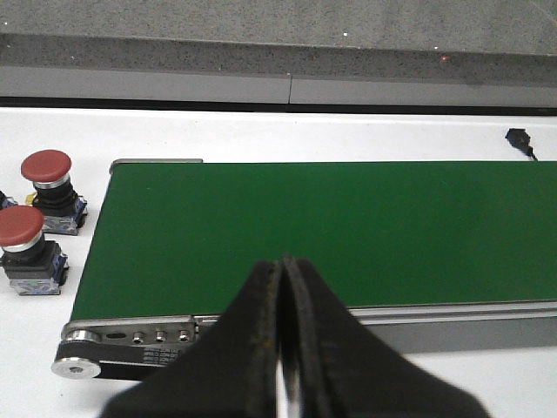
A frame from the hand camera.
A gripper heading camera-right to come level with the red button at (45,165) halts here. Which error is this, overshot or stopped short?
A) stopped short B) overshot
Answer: B) overshot
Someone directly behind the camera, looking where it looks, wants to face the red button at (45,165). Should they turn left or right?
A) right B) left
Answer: B) left
